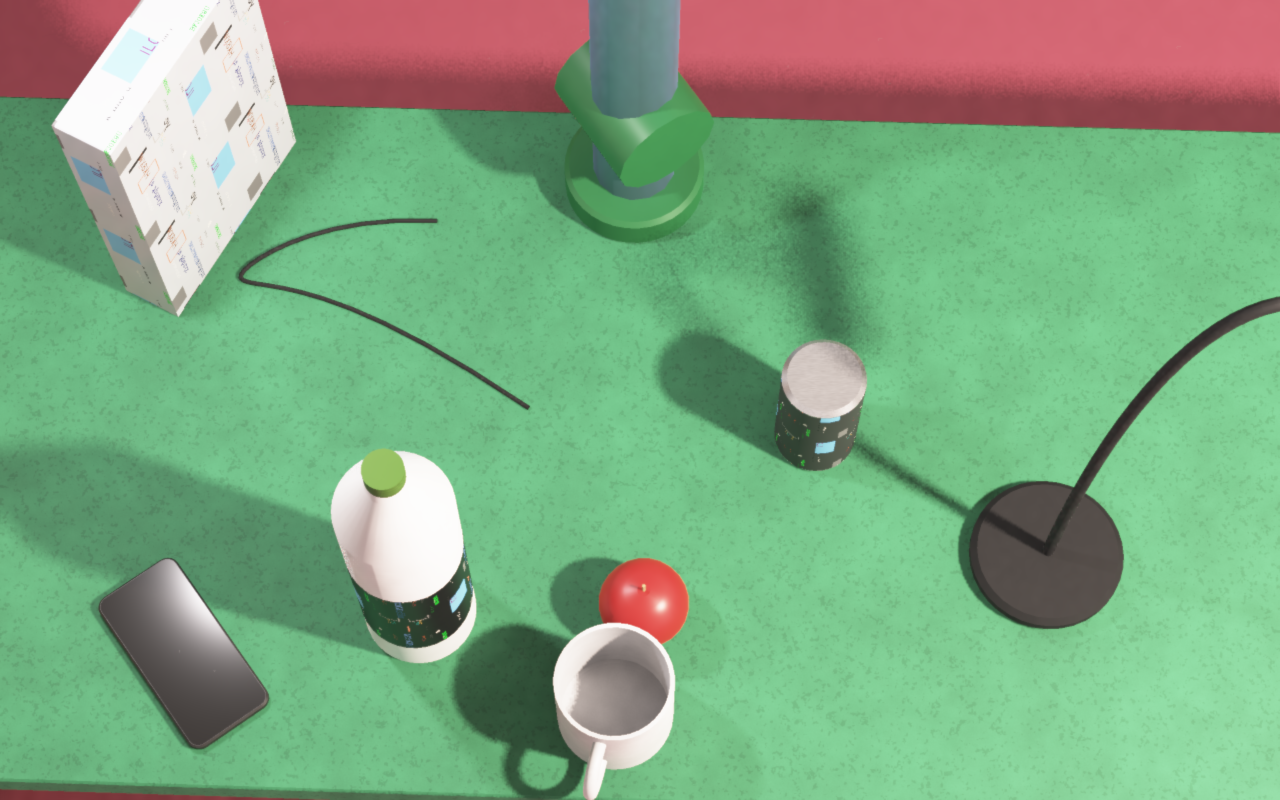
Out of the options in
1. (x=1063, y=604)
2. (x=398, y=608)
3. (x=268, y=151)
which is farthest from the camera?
(x=268, y=151)

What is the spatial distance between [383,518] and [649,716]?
33.3 centimetres

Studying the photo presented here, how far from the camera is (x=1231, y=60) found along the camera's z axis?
2938 millimetres

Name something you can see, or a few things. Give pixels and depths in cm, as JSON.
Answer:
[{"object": "can", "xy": [819, 404], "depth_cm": 188.7}]

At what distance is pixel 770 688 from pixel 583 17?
1.25m

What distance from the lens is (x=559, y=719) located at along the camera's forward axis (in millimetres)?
1877

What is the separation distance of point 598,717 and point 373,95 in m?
1.21

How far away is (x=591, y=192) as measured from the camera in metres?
2.06

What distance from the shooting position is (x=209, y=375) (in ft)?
6.66

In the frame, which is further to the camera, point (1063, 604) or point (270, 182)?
point (270, 182)

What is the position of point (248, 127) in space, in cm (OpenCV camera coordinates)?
(-31.9, -22.2, 200.2)

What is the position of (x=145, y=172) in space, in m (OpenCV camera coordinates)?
(-0.373, -0.172, 1.858)

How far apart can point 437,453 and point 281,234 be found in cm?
24.2

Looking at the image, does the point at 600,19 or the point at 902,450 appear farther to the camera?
the point at 902,450

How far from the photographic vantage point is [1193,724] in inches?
75.41

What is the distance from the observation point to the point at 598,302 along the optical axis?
2.06 m

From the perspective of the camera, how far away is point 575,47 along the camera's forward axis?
2.95m

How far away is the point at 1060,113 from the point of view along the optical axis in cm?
291.1
